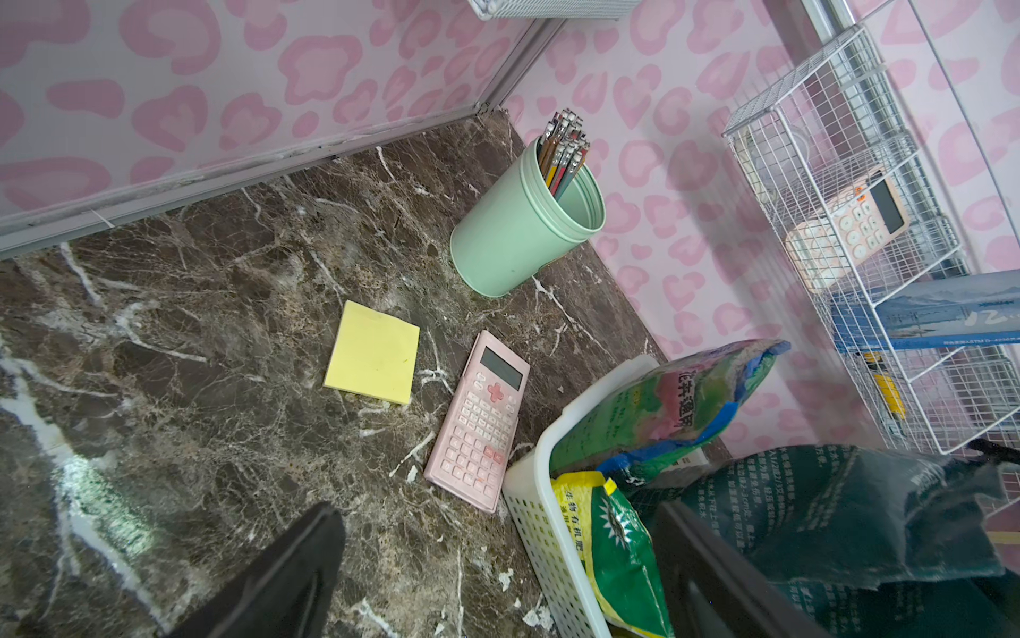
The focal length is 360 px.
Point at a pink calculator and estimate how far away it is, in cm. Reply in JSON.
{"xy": [465, 468], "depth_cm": 33.8}
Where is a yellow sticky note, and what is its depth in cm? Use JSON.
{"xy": [373, 357], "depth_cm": 32.8}
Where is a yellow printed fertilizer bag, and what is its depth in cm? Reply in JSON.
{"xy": [611, 537], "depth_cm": 27.4}
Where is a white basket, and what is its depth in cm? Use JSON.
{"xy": [558, 581], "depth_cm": 31.4}
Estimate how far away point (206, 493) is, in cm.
23.4
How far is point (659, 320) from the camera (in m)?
0.701
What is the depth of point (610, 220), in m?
0.652
